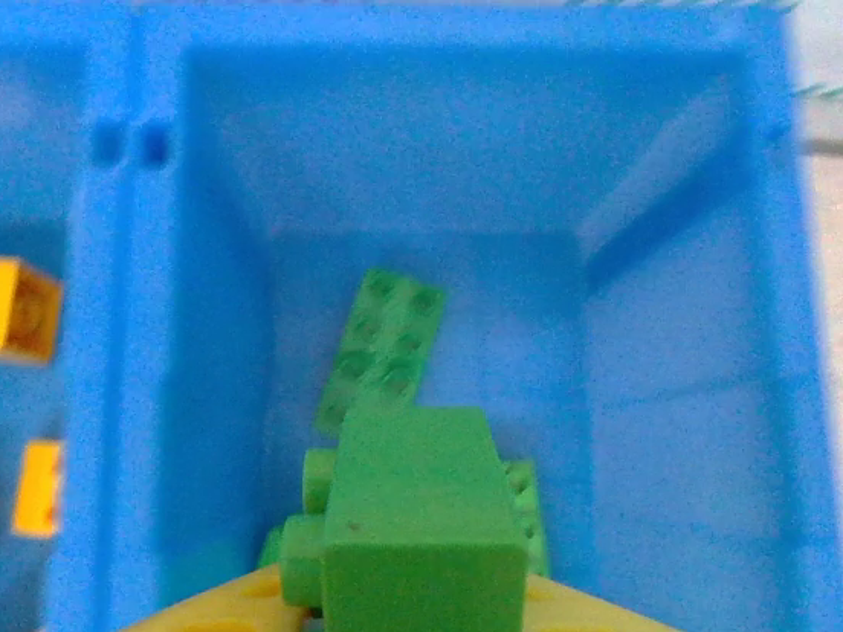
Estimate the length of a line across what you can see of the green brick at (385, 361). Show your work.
Actual size ≈ 3.0 cm
Endpoints: (340, 346), (420, 373)
Size in pixels = √((420 − 340)² + (373 − 346)²) = 84 px
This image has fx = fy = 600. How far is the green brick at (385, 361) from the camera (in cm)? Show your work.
Distance = focal length × actual size / size in pixels = 600 × 3.0 / 84 = 21.4 cm
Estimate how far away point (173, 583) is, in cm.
12.8
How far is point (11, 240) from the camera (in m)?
0.234
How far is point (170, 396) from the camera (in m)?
0.129
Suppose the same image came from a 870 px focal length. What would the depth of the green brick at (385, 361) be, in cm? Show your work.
Distance = focal length × actual size / size in pixels = 870 × 3.0 / 84 = 31.1 cm
